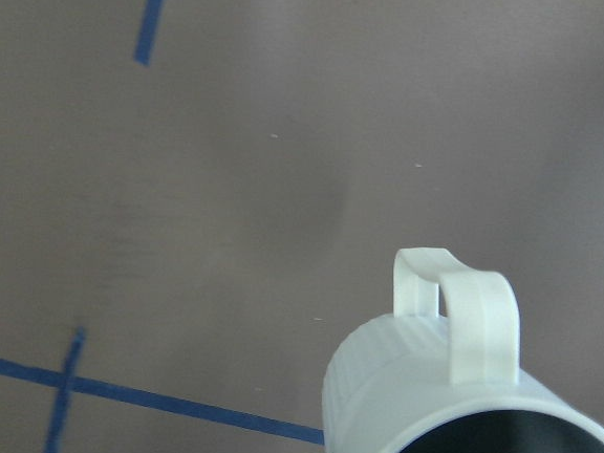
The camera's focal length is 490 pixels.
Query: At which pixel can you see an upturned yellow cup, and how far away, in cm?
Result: I can't see the upturned yellow cup here.
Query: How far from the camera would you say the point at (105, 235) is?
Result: 31 centimeters
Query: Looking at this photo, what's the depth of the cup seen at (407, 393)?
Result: 16 centimeters
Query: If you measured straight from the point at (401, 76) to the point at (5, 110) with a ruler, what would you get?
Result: 25 centimeters
